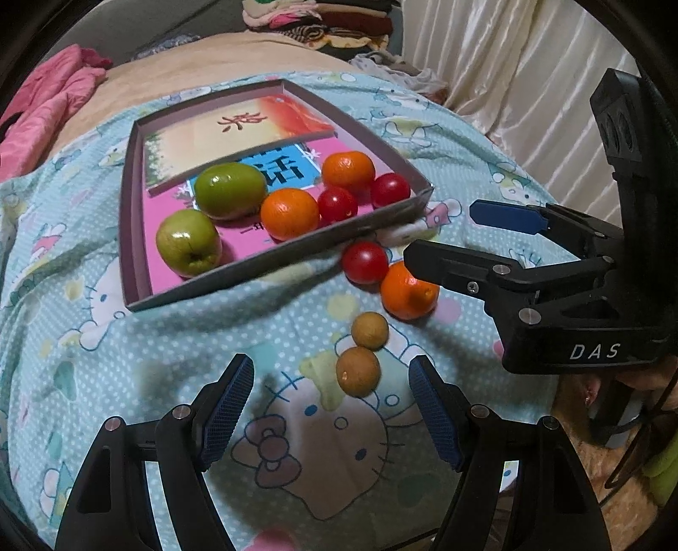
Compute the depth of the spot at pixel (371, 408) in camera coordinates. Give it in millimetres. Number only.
140
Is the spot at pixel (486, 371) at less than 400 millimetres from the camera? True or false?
true
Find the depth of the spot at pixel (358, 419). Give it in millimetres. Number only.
135
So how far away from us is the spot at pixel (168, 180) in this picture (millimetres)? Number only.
186
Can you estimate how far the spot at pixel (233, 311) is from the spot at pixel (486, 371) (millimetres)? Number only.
170
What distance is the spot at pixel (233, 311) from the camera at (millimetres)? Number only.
137
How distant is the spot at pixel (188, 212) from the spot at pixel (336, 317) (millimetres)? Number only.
114
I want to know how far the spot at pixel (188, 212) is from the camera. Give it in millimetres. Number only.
137
